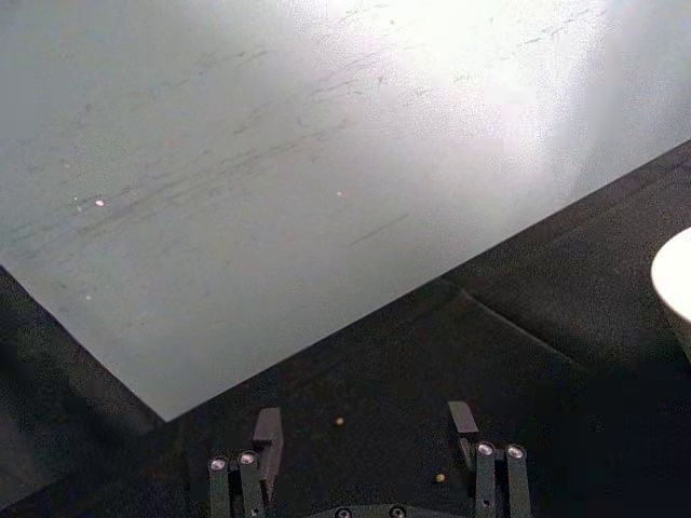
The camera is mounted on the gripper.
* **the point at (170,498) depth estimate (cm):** 32.0
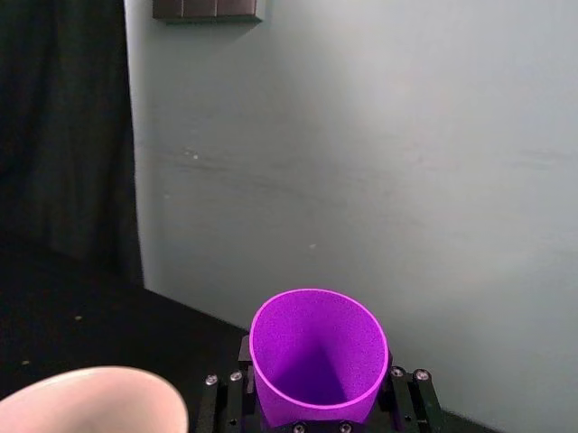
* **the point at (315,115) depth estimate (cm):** 70.2
